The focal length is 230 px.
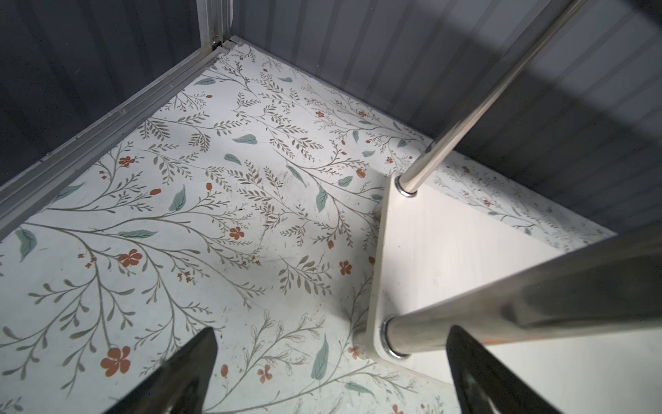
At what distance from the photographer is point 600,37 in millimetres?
351

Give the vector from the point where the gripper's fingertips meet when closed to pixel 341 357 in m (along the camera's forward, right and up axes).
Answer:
(0.131, 0.010, -0.085)

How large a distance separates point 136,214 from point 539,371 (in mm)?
404

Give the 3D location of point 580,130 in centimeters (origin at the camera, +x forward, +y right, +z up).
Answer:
(44.7, 47.9, 13.7)

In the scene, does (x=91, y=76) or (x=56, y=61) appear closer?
(x=56, y=61)

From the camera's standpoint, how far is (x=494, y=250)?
0.279 metres

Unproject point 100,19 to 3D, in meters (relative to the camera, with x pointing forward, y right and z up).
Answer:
(0.273, -0.272, 0.207)

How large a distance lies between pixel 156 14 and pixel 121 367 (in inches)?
16.70

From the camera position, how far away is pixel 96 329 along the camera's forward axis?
17.8 centimetres

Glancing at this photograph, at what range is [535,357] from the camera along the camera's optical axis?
0.216m

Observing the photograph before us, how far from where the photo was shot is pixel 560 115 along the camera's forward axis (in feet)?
1.430

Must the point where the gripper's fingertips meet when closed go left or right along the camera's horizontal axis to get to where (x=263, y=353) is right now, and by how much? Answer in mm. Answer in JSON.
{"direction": "left", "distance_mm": 59}

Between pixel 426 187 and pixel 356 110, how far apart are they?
22.5cm

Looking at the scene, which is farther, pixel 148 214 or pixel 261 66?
pixel 261 66

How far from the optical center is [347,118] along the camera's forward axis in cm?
42.4

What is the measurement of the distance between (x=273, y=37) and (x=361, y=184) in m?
0.346

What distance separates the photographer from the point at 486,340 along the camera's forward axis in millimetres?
114

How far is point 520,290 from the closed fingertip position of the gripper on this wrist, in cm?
8.4

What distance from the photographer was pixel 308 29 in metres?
0.438

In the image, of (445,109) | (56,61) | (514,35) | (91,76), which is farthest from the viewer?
(445,109)

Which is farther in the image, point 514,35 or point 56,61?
point 514,35

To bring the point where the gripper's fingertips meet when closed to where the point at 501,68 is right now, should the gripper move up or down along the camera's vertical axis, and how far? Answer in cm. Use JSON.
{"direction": "up", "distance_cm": 14.9}

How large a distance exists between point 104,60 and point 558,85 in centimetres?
69.5

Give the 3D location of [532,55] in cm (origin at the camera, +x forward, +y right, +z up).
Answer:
(16.4, 14.3, 10.0)

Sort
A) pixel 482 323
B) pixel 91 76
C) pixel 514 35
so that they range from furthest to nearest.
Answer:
pixel 514 35
pixel 91 76
pixel 482 323

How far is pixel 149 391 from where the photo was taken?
0.063 m

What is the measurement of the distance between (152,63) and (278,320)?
0.416 m
